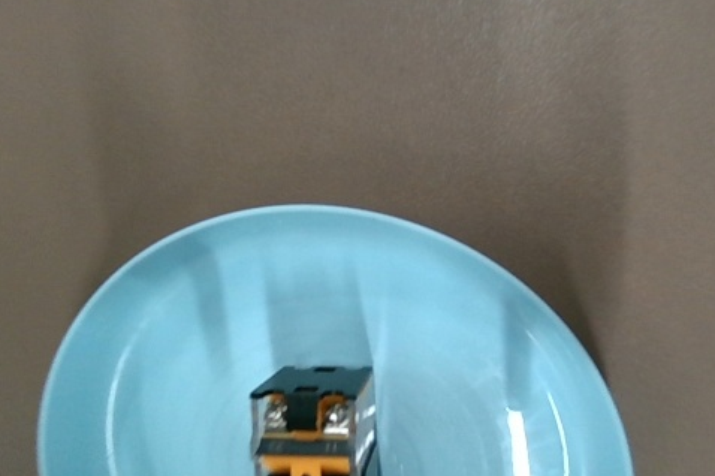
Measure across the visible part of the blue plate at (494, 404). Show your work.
Actual span ≈ 17.8 cm
Edge pixels: (41, 428), (621, 428)
Span in the image = 621 - 41 = 580 px
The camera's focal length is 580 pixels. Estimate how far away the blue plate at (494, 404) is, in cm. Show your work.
Depth = focal length × actual span / span in the image = 580 × 17.8 / 580 = 17.8 cm
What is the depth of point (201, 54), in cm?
16.8
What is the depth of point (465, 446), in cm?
18.6
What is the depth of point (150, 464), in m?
0.20
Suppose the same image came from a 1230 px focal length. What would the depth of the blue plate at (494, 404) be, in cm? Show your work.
Depth = focal length × actual span / span in the image = 1230 × 17.8 / 580 = 37.7 cm
